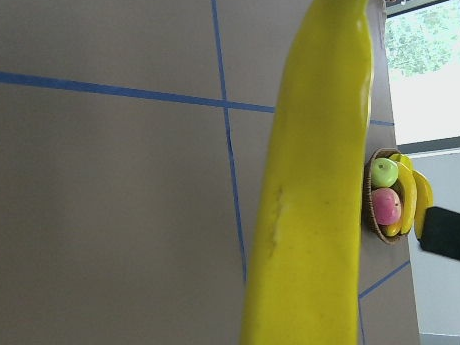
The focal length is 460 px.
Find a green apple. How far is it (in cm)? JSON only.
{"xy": [384, 171], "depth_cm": 107.1}
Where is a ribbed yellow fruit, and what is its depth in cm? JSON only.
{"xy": [333, 41], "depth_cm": 16.7}
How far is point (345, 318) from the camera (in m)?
0.155
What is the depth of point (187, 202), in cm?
60.4
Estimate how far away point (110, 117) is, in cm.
51.4
